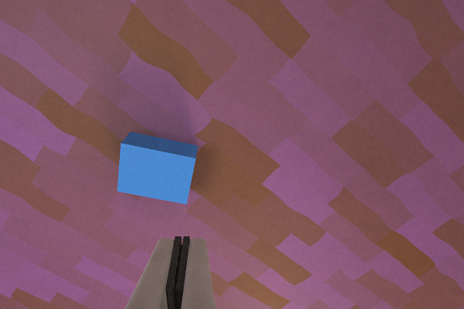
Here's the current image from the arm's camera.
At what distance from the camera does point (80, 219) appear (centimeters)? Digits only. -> 24.8
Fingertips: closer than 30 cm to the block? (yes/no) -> Yes.
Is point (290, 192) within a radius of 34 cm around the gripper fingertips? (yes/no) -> Yes.
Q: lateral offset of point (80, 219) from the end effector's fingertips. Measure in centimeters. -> left: 10.1
